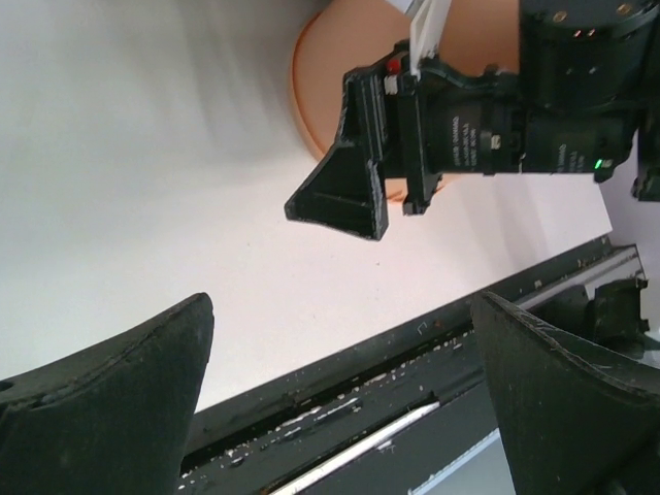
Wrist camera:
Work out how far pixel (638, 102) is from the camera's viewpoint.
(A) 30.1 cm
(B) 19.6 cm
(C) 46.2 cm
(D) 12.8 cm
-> (B)
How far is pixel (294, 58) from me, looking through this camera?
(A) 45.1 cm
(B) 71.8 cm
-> (A)
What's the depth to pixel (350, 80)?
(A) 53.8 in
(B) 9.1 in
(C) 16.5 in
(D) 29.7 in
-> (B)
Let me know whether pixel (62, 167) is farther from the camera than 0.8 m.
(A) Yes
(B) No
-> (B)
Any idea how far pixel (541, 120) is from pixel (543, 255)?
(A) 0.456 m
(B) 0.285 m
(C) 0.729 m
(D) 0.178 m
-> (A)
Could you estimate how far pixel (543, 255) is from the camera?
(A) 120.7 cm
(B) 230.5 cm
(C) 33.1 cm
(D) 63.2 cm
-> (D)
